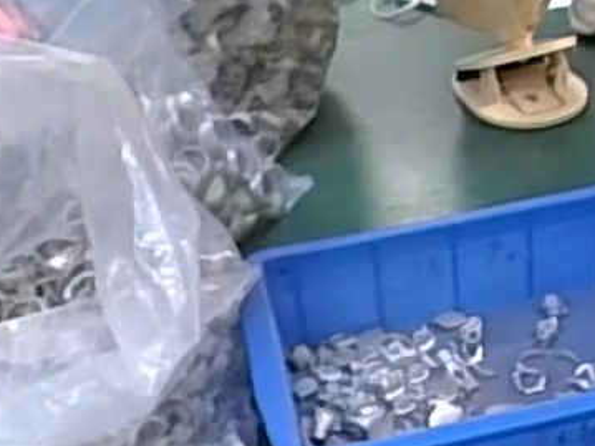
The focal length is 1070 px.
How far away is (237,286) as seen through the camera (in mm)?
550

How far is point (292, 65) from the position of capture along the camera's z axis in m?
0.83

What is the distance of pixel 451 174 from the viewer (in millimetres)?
804

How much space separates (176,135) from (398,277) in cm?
18.0

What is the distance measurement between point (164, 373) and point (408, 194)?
0.37 metres

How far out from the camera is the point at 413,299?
0.63 meters

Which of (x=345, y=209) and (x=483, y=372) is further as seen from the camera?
(x=345, y=209)

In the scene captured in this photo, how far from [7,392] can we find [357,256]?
219mm

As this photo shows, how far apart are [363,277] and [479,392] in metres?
0.10

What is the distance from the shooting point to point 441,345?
61.1 centimetres

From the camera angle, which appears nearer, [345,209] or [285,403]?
[285,403]

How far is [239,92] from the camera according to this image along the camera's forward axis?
826 mm

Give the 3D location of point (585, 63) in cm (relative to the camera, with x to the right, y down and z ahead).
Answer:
(25.9, -14.4, 94.5)

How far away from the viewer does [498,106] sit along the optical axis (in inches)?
33.00

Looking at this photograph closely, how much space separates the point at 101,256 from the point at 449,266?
0.709 ft

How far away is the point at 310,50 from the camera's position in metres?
0.86

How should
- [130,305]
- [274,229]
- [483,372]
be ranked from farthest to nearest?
[274,229] > [483,372] > [130,305]

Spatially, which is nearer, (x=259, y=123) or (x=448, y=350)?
(x=448, y=350)

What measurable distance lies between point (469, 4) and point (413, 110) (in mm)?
126

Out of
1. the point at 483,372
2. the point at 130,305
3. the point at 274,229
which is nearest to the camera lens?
the point at 130,305

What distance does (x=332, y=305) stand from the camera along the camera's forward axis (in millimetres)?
629

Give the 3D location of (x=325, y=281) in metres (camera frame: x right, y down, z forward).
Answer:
(0.017, 0.033, 0.617)

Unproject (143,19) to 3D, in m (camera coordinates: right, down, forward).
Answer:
(-0.084, -0.113, 0.615)
